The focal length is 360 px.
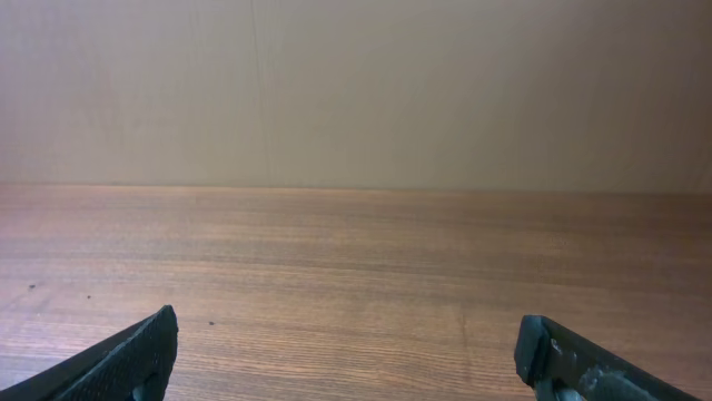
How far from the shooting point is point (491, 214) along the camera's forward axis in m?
0.539

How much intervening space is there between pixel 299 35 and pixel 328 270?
13.95 inches

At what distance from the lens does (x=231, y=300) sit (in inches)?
15.13

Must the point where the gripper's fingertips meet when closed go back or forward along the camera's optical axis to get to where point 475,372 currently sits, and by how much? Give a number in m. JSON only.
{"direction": "forward", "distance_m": 0.202}

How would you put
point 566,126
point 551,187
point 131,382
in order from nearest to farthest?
point 131,382
point 566,126
point 551,187

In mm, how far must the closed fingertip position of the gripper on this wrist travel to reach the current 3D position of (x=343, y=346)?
250

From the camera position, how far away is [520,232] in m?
0.491

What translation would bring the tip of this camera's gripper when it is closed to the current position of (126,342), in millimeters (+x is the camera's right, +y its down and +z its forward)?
(-47, -5, -20)

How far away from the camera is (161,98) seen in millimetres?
609

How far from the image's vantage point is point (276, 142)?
0.621m

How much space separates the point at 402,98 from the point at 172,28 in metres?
0.374

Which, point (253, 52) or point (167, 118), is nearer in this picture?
point (253, 52)

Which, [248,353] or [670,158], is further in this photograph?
[670,158]

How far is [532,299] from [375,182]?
0.329 metres

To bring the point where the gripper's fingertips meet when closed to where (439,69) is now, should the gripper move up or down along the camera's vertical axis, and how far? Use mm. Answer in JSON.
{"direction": "up", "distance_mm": 231}

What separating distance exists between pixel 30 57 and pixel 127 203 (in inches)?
11.43

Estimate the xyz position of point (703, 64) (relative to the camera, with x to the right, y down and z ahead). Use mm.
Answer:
(492, -190, 502)

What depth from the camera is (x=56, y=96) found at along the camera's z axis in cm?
62.7

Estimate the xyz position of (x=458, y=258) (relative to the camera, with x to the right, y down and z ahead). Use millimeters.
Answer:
(131, 73, 441)

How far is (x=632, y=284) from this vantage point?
38.7cm

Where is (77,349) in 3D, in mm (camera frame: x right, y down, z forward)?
(-254, 138, 329)

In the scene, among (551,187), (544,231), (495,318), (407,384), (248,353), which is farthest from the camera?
(551,187)

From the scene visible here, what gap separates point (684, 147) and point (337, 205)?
1.791ft

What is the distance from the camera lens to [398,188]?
633mm

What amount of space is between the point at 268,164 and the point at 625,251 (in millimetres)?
541

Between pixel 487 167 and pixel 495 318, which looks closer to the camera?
pixel 495 318

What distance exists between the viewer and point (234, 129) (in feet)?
2.032
